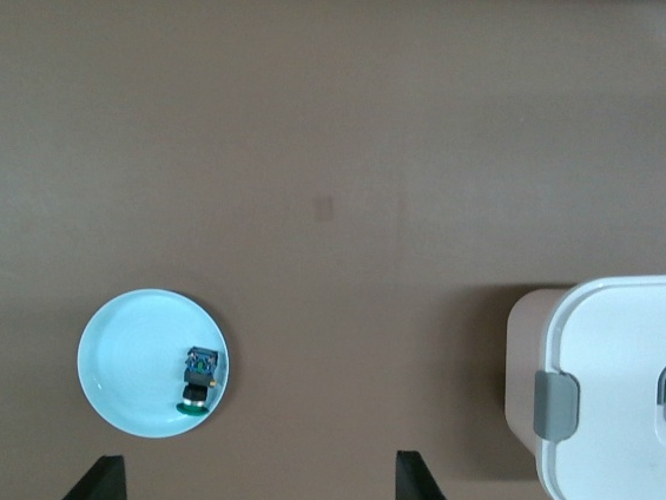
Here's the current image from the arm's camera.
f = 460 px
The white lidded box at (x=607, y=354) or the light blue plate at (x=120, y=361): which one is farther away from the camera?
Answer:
the light blue plate
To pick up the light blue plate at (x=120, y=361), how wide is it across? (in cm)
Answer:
around 18.5 centimeters
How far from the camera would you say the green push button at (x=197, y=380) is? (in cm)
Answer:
around 54.5 centimeters
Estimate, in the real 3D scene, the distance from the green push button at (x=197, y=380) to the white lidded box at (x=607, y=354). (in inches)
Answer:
around 16.8 inches
